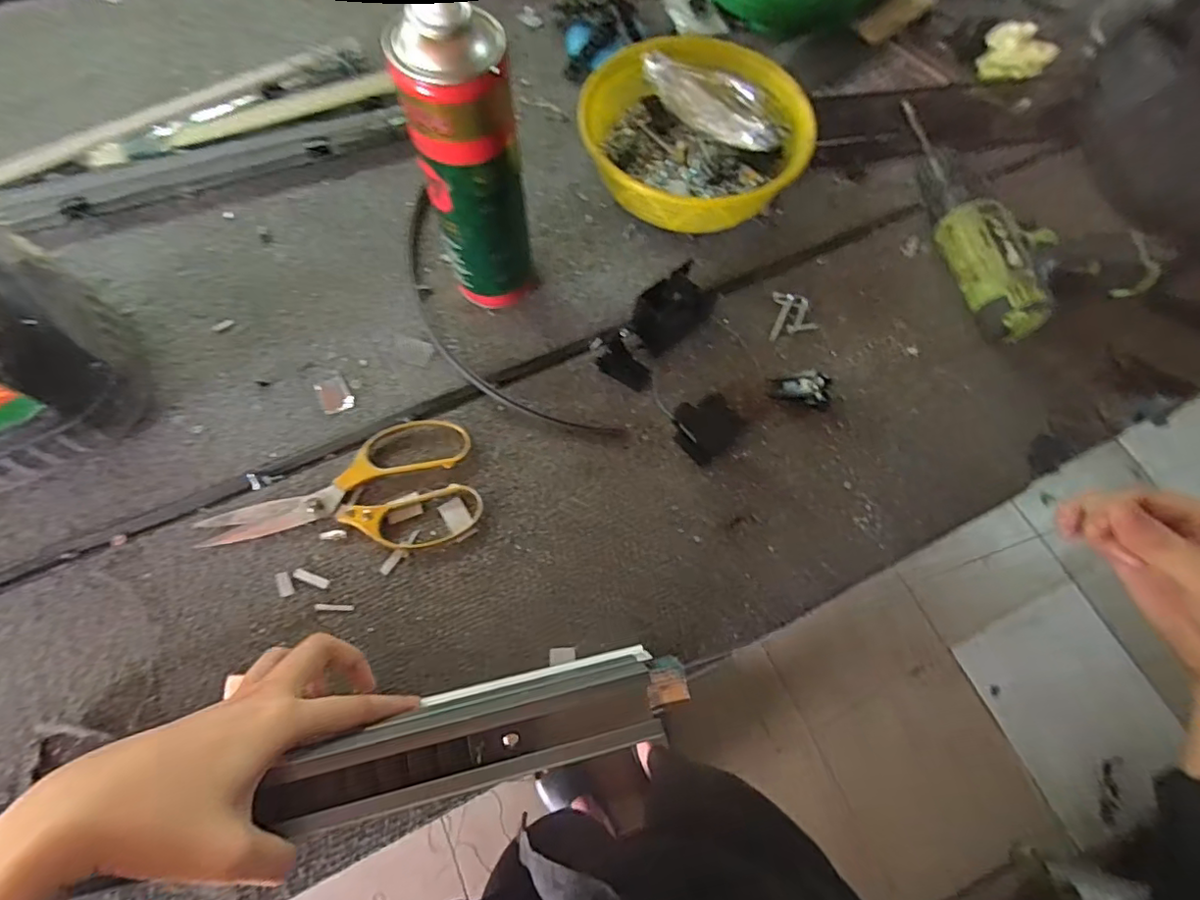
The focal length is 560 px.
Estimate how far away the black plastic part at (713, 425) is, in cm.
43.3
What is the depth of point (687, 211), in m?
0.47
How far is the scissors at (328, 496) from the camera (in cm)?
41.0
